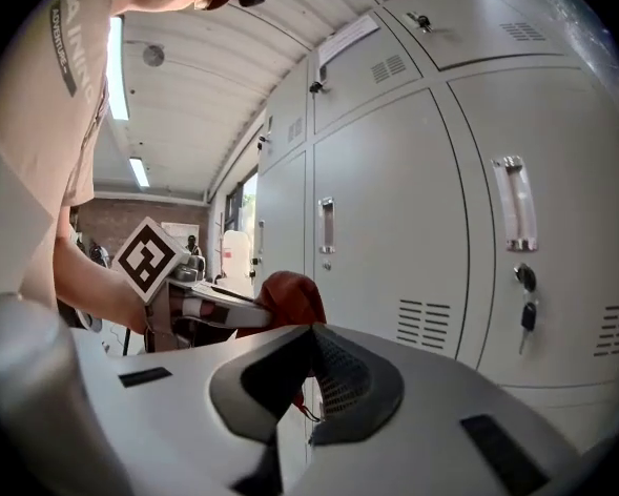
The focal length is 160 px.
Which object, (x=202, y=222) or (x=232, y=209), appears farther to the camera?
(x=202, y=222)

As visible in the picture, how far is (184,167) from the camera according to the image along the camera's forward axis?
254.9 cm

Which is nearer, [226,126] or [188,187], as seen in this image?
[226,126]

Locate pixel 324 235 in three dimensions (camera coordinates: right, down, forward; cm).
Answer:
(2.9, -2.4, 31.0)

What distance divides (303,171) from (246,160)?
2.334m

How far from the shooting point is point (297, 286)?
18.0cm

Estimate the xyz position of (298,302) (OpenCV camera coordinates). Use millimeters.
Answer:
(-12, 62, 176)

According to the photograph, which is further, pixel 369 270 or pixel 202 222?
pixel 202 222

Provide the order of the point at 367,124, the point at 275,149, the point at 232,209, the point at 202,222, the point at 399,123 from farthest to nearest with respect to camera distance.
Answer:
the point at 202,222, the point at 232,209, the point at 275,149, the point at 367,124, the point at 399,123

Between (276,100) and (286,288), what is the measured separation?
0.752m

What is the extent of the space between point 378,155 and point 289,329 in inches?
10.60

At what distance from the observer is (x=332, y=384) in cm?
7.9

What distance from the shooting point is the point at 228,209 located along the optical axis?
3.278m

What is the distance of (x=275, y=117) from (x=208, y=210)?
3.860 meters

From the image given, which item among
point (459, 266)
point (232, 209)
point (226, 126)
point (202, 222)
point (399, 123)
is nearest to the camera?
point (459, 266)

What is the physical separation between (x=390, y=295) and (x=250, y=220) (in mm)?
2589

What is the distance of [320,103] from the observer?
0.324m

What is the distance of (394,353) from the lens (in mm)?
66

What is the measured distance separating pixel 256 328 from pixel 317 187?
0.929 feet

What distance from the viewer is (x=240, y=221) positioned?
2793mm

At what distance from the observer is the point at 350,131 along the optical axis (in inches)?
10.25

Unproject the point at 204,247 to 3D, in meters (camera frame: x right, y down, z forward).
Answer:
(-2.552, -0.004, 3.483)

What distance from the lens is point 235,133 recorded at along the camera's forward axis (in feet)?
6.417
